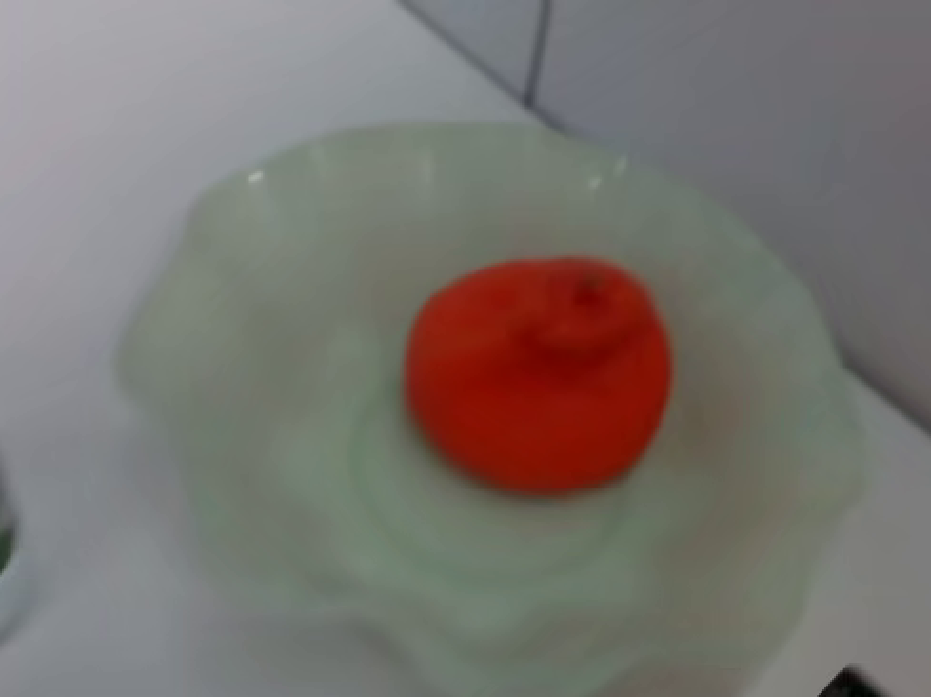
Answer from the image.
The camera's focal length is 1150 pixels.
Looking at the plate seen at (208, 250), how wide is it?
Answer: 22.0 cm
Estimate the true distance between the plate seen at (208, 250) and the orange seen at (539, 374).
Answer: 10.5 cm
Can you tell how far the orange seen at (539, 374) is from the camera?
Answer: 34.7 cm
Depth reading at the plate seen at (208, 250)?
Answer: 34.4 cm
